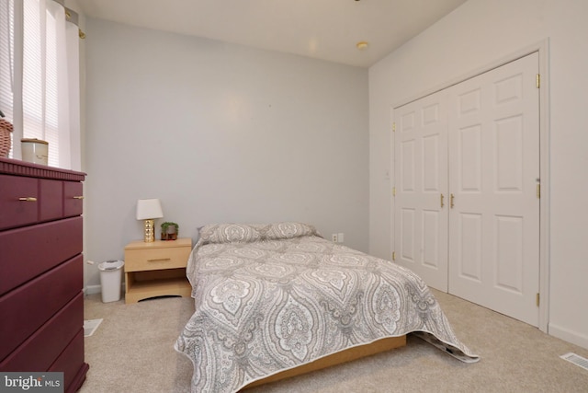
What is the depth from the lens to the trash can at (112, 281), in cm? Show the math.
Edges: (109, 260), (114, 301)
Physical size across the line of sight ~ 39.0 cm
Size in pixels = sqrt((114 - 109)**2 + (301 - 260)**2) = 41 px
Focal length ~ 270 px
Distance = focal length * physical size / size in pixels = 270 * 39.0 / 41 = 256.8 cm
